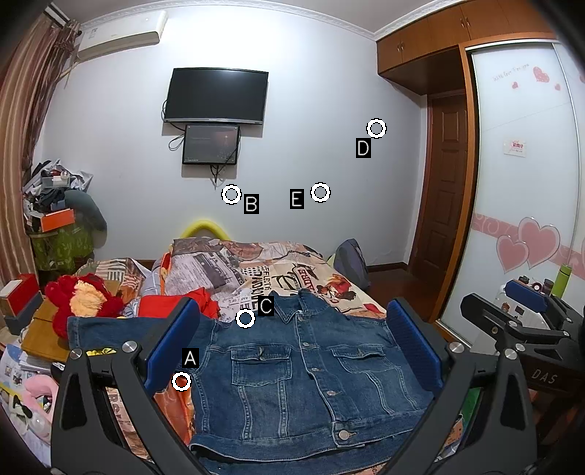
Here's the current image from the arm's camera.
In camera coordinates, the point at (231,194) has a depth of 5.2 ft.
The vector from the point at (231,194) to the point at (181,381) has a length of 4.6 ft.
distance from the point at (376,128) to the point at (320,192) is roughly 2.7 ft
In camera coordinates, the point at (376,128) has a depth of 5.9 ft.
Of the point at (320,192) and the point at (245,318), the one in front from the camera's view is the point at (245,318).
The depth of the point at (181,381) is 1.1 ft.
